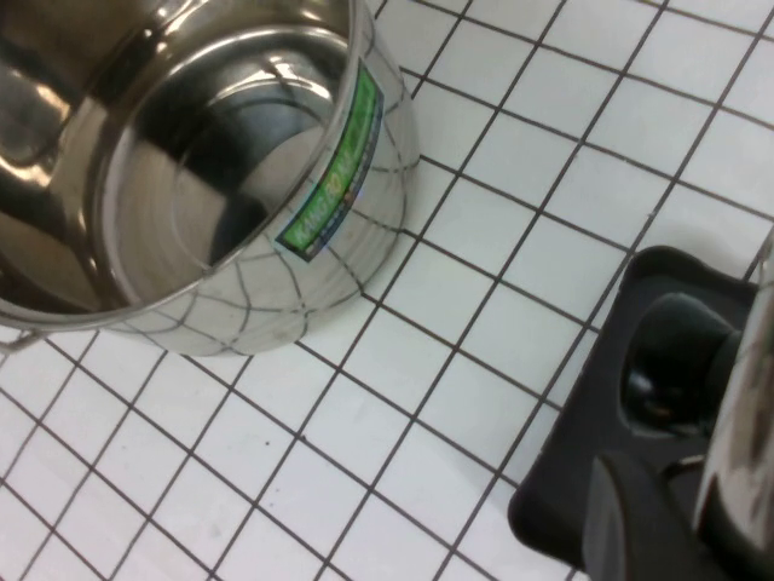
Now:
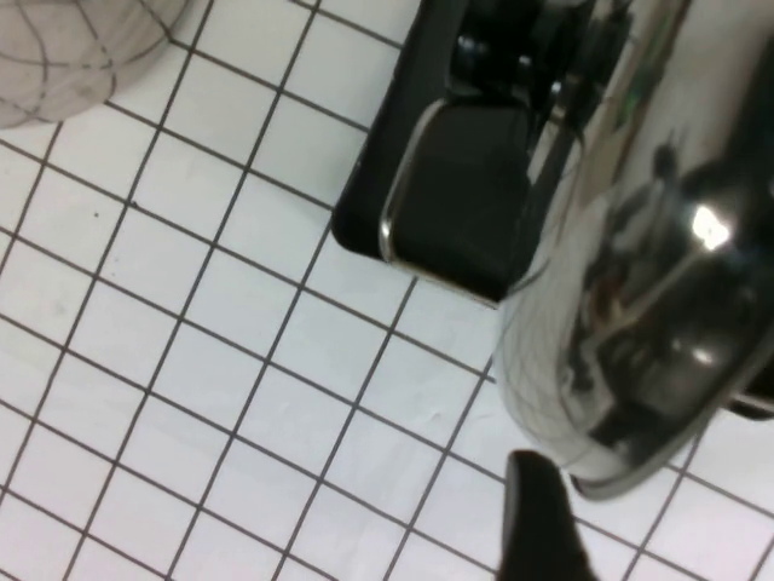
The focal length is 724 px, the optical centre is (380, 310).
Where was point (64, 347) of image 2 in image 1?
[212, 572]
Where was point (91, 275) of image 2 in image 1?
[251, 502]
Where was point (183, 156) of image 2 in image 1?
[355, 399]
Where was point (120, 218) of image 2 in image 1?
[288, 449]
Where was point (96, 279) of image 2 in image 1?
[254, 506]
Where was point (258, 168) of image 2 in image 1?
[424, 420]
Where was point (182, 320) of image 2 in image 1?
[327, 563]
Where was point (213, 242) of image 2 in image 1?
[370, 486]
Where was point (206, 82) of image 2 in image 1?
[387, 333]
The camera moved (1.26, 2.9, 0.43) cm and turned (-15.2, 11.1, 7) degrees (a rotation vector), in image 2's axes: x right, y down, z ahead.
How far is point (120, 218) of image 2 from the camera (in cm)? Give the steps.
Match in image 1: (288, 449)
Lens distortion: small
Corrected for the turn = (288, 449) rotated by (15.2, -11.1, -7) degrees = (149, 276)
Disparity in y = 276 − 218 = 58 px
Pixels from centre = 276 − 310 = -34 px
Depth = (focal length × move down − pixels from centre × move ahead) ÷ disparity = (724 × 2.9 − (-34) × 0.43) ÷ 58 = (2099.6 − (-14.62)) ÷ 58 = 2114.22 ÷ 58 = 36.5 cm
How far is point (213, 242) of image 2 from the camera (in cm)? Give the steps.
Match in image 1: (370, 486)
Lens distortion: small
Corrected for the turn = (370, 486) rotated by (15.2, -11.1, -7) degrees = (239, 300)
Disparity in y = 300 − 242 = 58 px
Pixels from centre = 300 − 310 = -10 px
Depth = (focal length × move down − pixels from centre × move ahead) ÷ disparity = (724 × 2.9 − (-10) × 0.43) ÷ 58 = (2099.6 − (-4.3)) ÷ 58 = 2103.9 ÷ 58 = 36.3 cm
